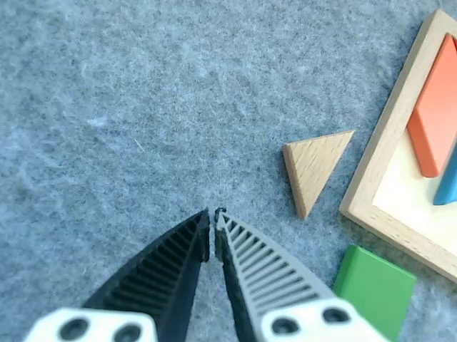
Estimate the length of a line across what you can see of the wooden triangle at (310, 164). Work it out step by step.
Actual size ≈ 2.4 cm
Endpoints: (282, 149), (329, 175)
Size in pixels = √((329 − 282)² + (175 − 149)²) = 54 px
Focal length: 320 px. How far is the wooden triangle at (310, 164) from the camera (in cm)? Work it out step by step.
Depth = focal length × actual size / size in pixels = 320 × 2.4 / 54 = 14.2 cm
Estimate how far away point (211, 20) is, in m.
0.15
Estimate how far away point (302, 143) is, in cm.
14.2
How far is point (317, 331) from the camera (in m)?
0.07
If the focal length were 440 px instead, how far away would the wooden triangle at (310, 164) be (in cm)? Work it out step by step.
Depth = focal length × actual size / size in pixels = 440 × 2.4 / 54 = 19.6 cm
